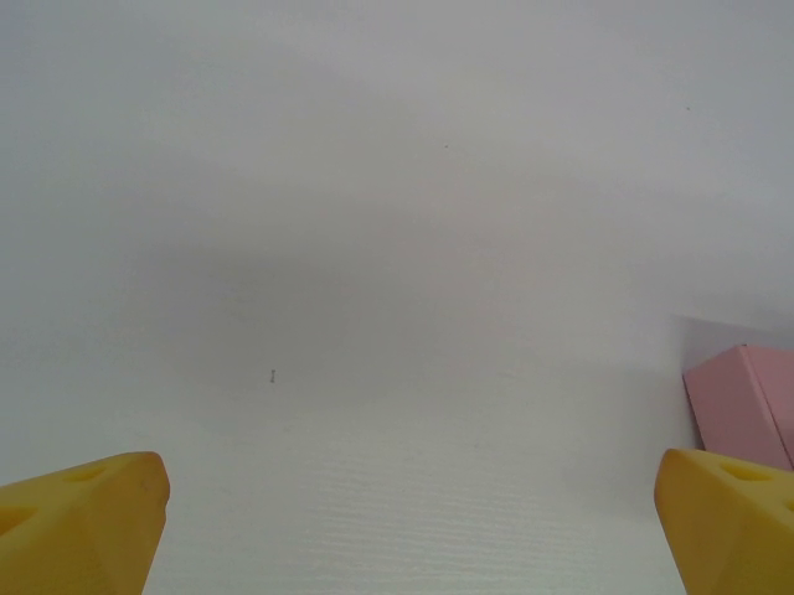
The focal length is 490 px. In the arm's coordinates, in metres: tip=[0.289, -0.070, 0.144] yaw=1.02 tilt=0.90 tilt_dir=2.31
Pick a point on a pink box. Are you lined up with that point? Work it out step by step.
Pink box: at (740, 391)
Where the gripper would land if lowered vertically: (305, 488)
Offset right in the image ≈ 0.197 m
Offset up in the image ≈ 0.045 m
Image right, in the arm's axes = (cos(yaw), sin(yaw)) = (cos(1.02), sin(1.02)) = (0.523, 0.852)
Image up, in the arm's axes = (-sin(yaw), cos(yaw)) = (-0.852, 0.523)
Move = offset right * image right + offset up * image up = 0.197 * (0.523, 0.852) + 0.045 * (-0.852, 0.523) = (0.065, 0.191) m
Target = tip + move = (0.289, -0.070) + (0.065, 0.191) = (0.354, 0.121) m
Length of the move = sqrt(0.065^2 + 0.191^2) = 0.202 m
Lined up (within 0.02 m)? 0.202 >= 0.02, so no
